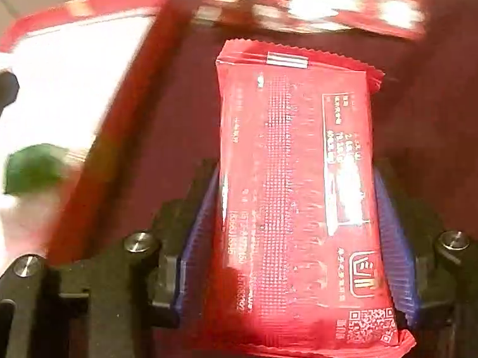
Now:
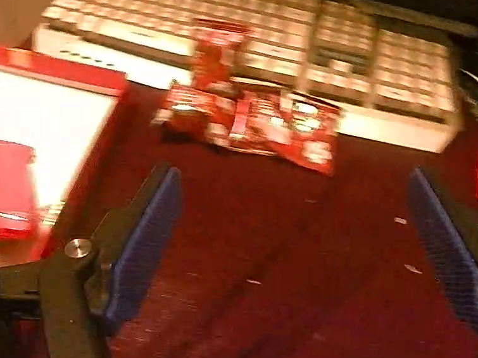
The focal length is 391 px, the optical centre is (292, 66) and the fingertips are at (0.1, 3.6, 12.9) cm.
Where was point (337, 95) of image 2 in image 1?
out of view
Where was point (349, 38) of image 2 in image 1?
out of view
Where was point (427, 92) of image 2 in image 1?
out of view
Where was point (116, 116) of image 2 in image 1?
[158, 29]
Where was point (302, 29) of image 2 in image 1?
out of view
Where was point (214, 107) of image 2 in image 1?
out of view
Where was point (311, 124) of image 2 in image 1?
out of view
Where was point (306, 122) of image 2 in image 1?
out of view
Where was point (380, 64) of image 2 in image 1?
out of view
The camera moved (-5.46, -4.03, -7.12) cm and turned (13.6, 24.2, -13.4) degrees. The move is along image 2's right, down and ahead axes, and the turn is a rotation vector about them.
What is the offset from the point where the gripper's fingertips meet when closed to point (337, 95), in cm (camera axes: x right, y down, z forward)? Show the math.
Same point in image 1: out of view, so can't triangulate
Estimated depth ≈ 34.5 cm
Right of the camera = (x - centre x) × depth / focal length = (337 - 292) × 34.5 / 391 = 4.0 cm
Down from the camera = (y - centre y) × depth / focal length = (95 - 66) × 34.5 / 391 = 2.6 cm
Offset = (right, down, depth) - fingertips = (4.0, 2.6, 34.5) - (0.1, 3.6, 12.9) = (3.9, -1.0, 21.6) cm
Between the fingers? no
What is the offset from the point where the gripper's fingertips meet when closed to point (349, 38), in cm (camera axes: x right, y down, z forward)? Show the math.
Same point in image 1: out of view, so can't triangulate
Estimated depth ≈ 38.4 cm
Right of the camera = (x - centre x) × depth / focal length = (349 - 292) × 38.4 / 391 = 5.6 cm
Down from the camera = (y - centre y) × depth / focal length = (38 - 66) × 38.4 / 391 = -2.7 cm
Offset = (right, down, depth) - fingertips = (5.6, -2.7, 38.4) - (0.1, 3.6, 12.9) = (5.5, -6.3, 25.5) cm
Between the fingers? no
